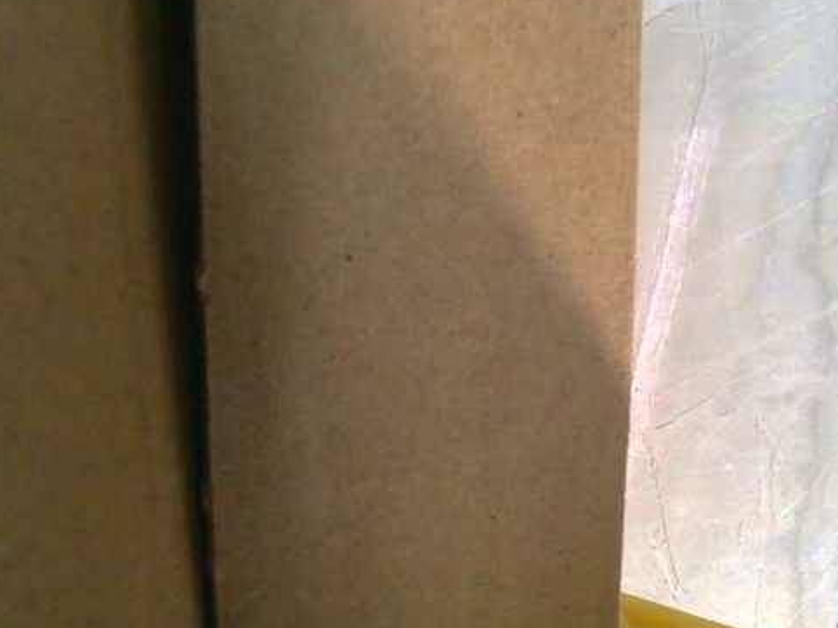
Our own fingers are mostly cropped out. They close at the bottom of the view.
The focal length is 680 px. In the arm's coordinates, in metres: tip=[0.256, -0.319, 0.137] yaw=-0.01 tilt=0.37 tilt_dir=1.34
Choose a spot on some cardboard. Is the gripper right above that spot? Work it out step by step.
Cardboard: at (420, 115)
Going straight down, the gripper lands at: (429, 626)
Error right in the picture ≈ -0.004 m
Error up in the picture ≈ 0.059 m
Picture right, in the arm's axes = (cos(yaw), sin(yaw)) = (cos(-0.01), sin(-0.01)) = (1.000, -0.010)
Picture up, in the arm's axes = (-sin(yaw), cos(yaw)) = (0.010, 1.000)
Move = error right * picture right + error up * picture up = -0.004 * (1.000, -0.010) + 0.059 * (0.010, 1.000) = (-0.003, 0.059) m
Goal = tip + move = (0.256, -0.319) + (-0.003, 0.059) = (0.253, -0.260) m
Distance to move = sqrt((-0.003)^2 + 0.059^2) = 0.059 m
Lined up (within 0.02 m)? 0.059 >= 0.02, so no
